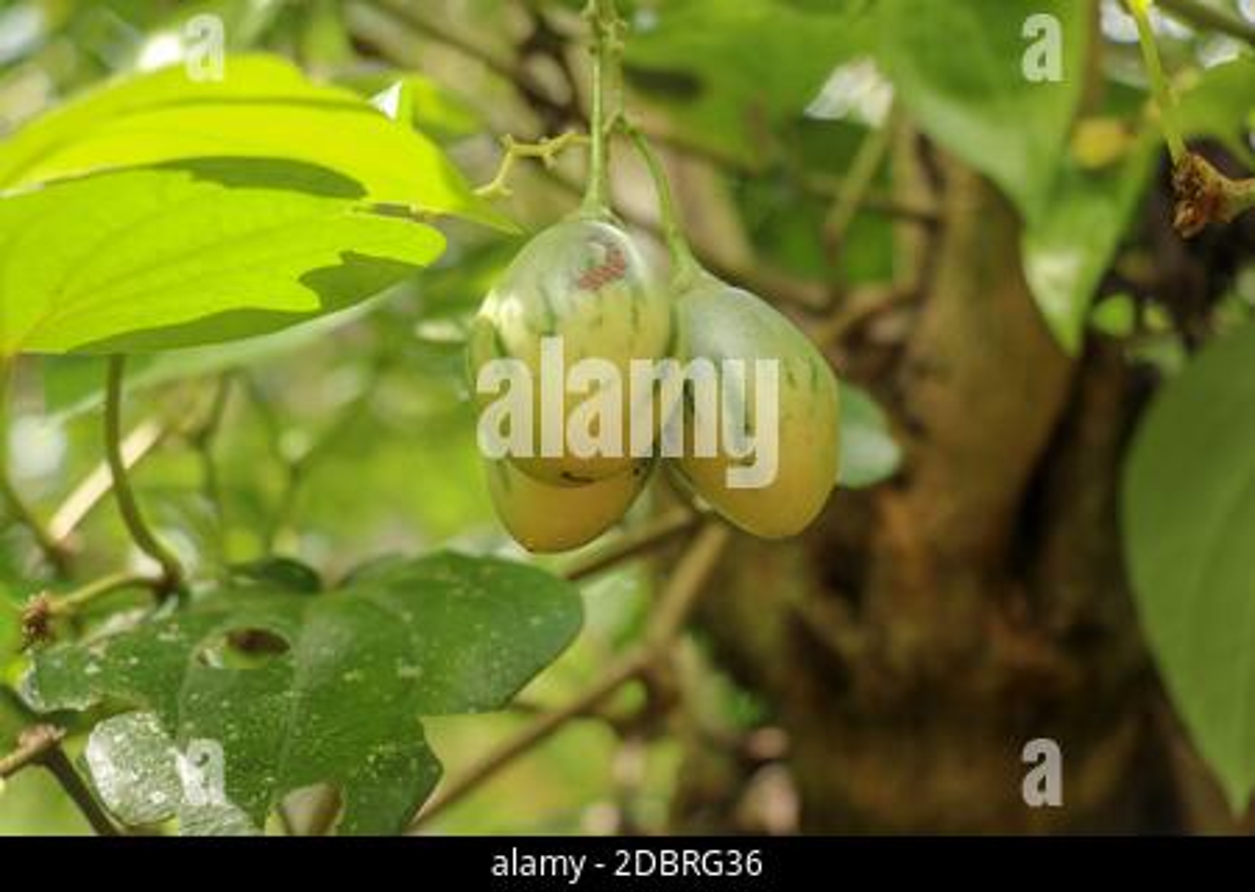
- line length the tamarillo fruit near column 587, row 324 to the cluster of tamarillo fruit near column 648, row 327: 0.5 inches
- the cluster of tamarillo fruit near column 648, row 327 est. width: 3.3 inches
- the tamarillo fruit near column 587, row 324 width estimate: 1.6 inches
